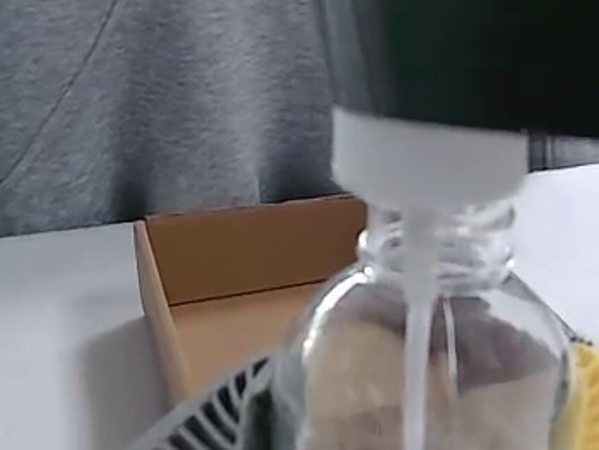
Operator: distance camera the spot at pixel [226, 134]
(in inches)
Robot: Approximately 20.6 inches.
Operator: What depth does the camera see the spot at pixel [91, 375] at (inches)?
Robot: Approximately 14.4 inches.
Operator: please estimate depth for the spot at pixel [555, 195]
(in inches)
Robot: Looks like 19.7 inches.
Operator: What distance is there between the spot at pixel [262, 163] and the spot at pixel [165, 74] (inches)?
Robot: Best guess: 3.8 inches.
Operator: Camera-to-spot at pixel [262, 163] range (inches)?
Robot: 21.8 inches from the camera.
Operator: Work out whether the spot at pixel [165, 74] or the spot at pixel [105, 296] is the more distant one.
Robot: The spot at pixel [165, 74], I'd say.
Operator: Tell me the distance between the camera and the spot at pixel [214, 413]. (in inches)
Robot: Roughly 4.2 inches from the viewpoint.
